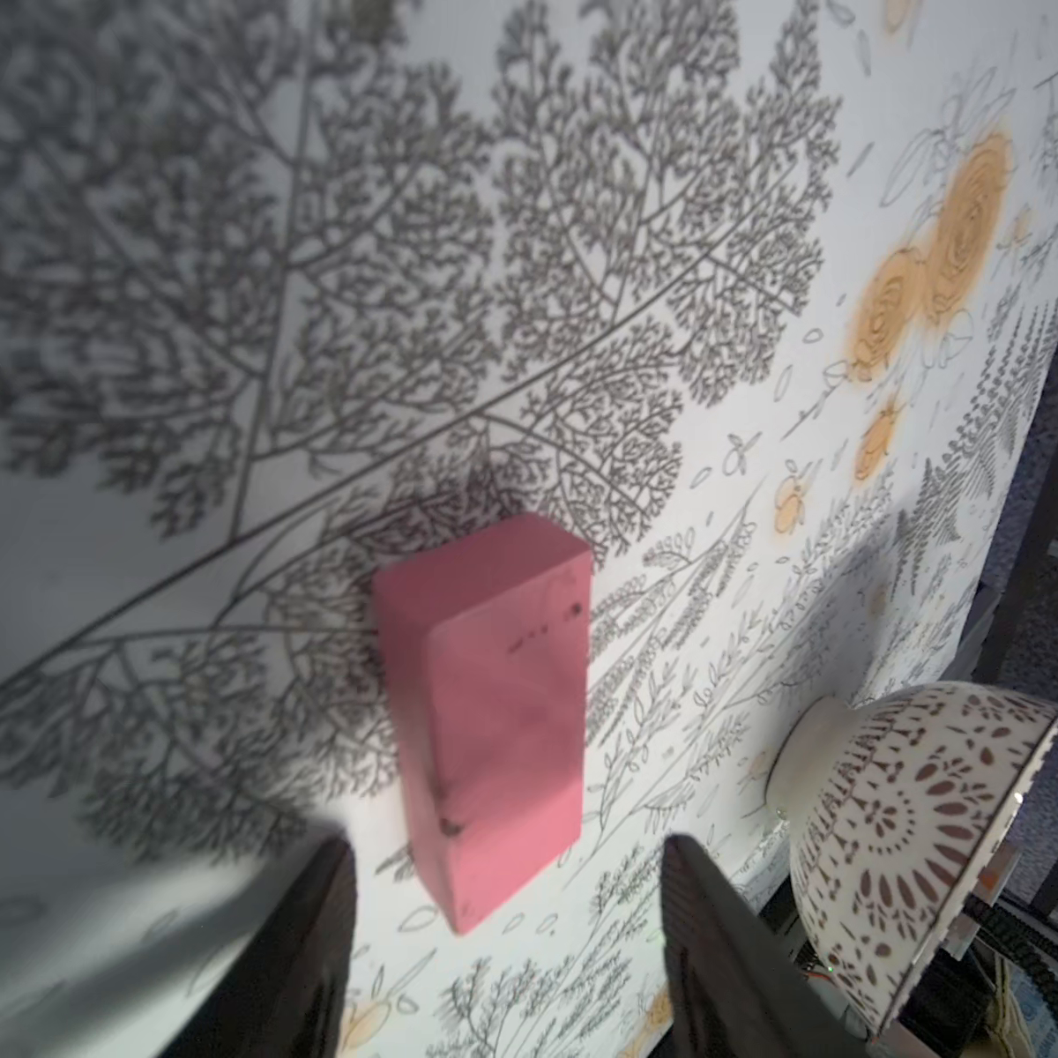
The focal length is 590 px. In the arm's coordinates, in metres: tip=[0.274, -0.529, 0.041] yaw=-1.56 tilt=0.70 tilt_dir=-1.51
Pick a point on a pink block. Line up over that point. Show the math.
Pink block: at (482, 607)
Spot straight below the gripper: (499, 860)
Error right in the image ≈ -0.003 m
Error up in the image ≈ 0.045 m
Image right, in the arm's axes = (cos(yaw), sin(yaw)) = (cos(-1.56), sin(-1.56)) = (0.011, -1.000)
Image up, in the arm's axes = (-sin(yaw), cos(yaw)) = (1.000, 0.011)
Move = error right · image right + error up · image up = -0.003 · (0.011, -1.000) + 0.045 · (1.000, 0.011) = (0.045, 0.003) m
Target = tip + move = (0.274, -0.529) + (0.045, 0.003) = (0.319, -0.526) m
Distance to move = √(0.045² + 0.003²) = 0.045 m
Lined up already (within 0.02 m)? 0.045 ≥ 0.02, so no
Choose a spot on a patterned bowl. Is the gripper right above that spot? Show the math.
Patterned bowl: at (899, 780)
Spot straight below the gripper: (499, 860)
Error right in the image ≈ 0.129 m
Error up in the image ≈ -0.051 m (measured parallel to the ground, though from here the point appears above the landing spot)
Image right, in the arm's axes = (cos(yaw), sin(yaw)) = (cos(-1.56), sin(-1.56)) = (0.011, -1.000)
Image up, in the arm's axes = (-sin(yaw), cos(yaw)) = (1.000, 0.011)
Move = error right · image right + error up · image up = 0.129 · (0.011, -1.000) + (-0.051) · (1.000, 0.011) = (-0.050, -0.130) m
Target = tip + move = (0.274, -0.529) + (-0.050, -0.130) = (0.224, -0.659) m
Distance to move = √((-0.050)² + (-0.130)²) = 0.139 m
Lined up (within 0.02 m)? 0.139 ≥ 0.02, so no
